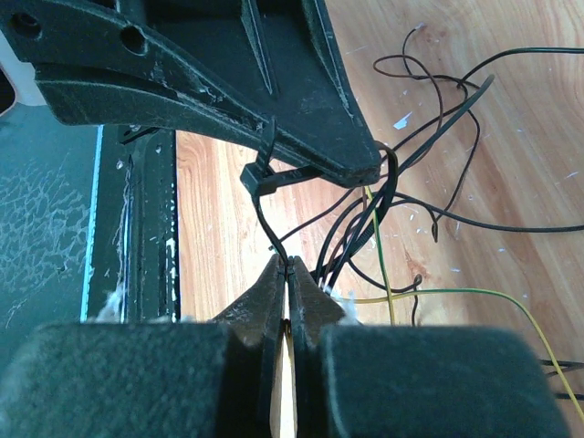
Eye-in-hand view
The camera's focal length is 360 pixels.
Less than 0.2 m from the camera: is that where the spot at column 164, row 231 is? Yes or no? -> no
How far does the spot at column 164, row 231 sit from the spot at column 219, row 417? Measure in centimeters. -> I'd say 34.9 cm.
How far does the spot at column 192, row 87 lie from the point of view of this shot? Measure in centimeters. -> It's 10.7 cm away.
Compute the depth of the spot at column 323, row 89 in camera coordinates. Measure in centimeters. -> That's 11.1 cm.
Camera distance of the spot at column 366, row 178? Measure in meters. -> It's 0.105 m away.
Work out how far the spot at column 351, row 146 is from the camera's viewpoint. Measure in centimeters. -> Close to 10.1 cm.
